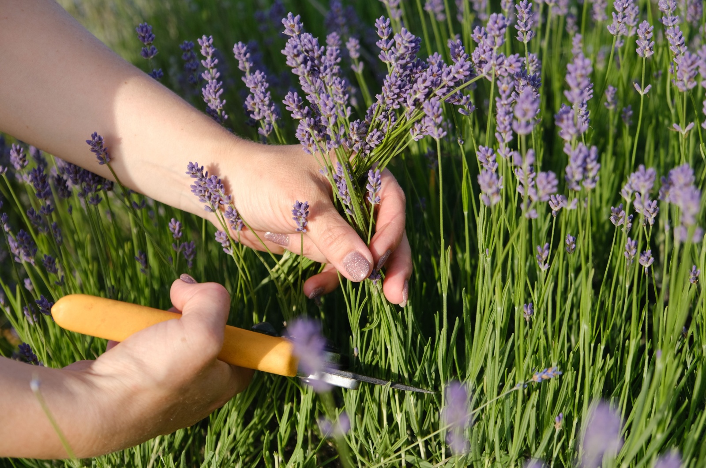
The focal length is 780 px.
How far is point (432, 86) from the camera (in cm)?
40.2
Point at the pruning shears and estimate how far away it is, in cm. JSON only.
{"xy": [232, 348], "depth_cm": 41.0}
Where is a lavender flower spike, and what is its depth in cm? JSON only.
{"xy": [309, 349], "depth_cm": 34.5}
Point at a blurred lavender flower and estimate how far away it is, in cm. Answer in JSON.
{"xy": [212, 81], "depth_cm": 48.7}
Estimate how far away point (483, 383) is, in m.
0.419
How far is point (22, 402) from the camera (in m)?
0.366
